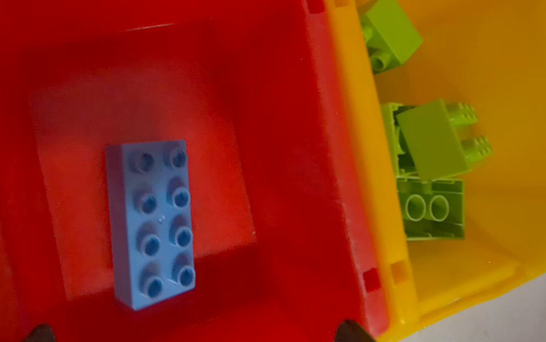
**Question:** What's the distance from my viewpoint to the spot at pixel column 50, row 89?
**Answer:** 5.8 inches

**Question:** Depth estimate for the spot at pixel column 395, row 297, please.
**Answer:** 5.5 inches

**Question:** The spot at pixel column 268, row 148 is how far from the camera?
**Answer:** 6.5 inches

